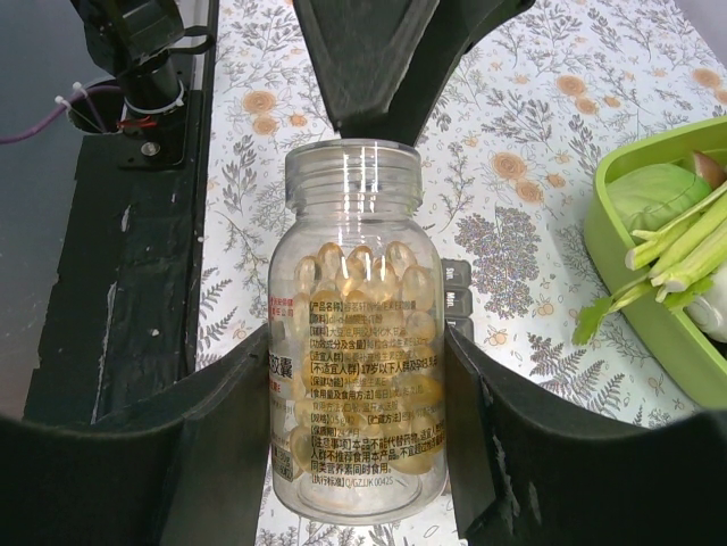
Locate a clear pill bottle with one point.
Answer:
(358, 374)

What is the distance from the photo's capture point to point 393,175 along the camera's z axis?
115 mm

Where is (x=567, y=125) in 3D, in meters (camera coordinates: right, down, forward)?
(0.250, -0.187, 0.545)

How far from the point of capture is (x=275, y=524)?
32.4 centimetres

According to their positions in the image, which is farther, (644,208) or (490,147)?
(490,147)

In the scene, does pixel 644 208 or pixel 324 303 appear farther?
pixel 644 208

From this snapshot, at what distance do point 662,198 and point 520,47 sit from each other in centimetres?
35.3

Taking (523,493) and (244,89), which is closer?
(523,493)

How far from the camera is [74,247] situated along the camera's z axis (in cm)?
42.5

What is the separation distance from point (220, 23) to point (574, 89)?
48.2 centimetres

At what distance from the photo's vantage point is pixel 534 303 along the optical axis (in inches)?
16.70

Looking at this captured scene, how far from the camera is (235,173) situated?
0.479 metres

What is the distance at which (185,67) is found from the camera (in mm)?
551

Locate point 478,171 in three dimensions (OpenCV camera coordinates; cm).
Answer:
(12.9, -12.0, 50.1)

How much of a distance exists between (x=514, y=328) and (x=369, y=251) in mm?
333

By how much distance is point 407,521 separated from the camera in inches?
13.01

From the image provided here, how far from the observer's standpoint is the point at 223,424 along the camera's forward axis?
8.7 centimetres

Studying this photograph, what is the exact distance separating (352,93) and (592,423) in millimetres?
78
